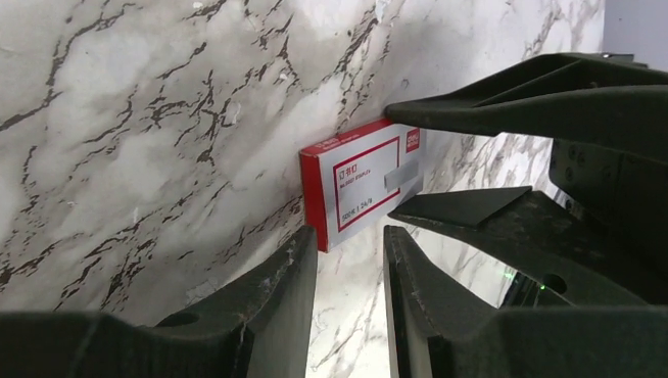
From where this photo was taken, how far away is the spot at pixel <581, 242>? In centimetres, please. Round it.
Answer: 16
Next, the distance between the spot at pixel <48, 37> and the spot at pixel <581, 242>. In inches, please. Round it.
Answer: 7
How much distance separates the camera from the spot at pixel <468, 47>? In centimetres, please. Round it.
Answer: 23
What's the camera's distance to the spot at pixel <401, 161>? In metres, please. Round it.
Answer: 0.19
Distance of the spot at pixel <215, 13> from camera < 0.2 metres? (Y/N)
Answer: Y
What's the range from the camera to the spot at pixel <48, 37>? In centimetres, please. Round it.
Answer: 10
